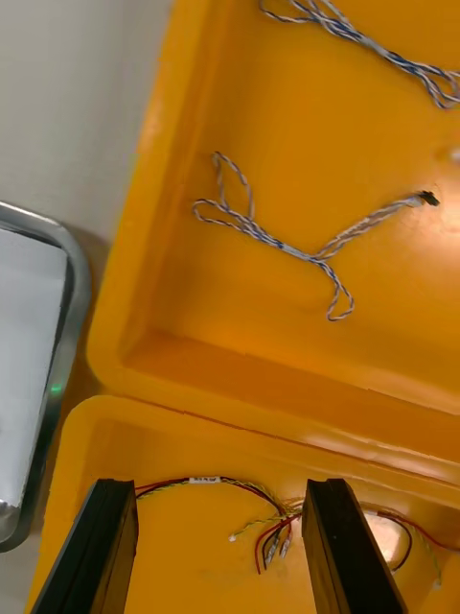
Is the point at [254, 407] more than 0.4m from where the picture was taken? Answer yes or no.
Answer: no
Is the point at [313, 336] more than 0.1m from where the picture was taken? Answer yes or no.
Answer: yes
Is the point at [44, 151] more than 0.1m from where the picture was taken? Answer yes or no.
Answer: yes
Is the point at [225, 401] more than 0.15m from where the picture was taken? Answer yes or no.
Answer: yes
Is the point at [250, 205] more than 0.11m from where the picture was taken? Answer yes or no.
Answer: yes
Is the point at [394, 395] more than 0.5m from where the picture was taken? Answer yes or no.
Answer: no
